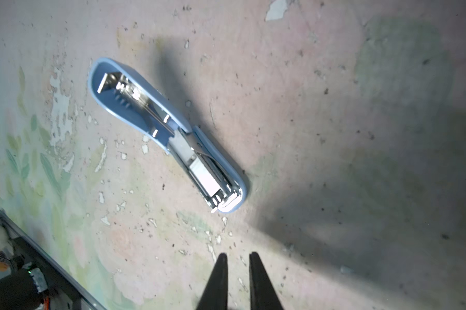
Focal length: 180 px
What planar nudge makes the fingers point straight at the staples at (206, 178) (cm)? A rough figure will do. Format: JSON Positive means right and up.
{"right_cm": -2, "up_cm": 3}
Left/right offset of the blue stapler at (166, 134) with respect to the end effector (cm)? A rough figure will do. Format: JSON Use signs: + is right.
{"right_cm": -4}
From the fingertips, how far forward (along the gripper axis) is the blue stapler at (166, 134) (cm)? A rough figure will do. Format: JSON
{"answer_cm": 5}
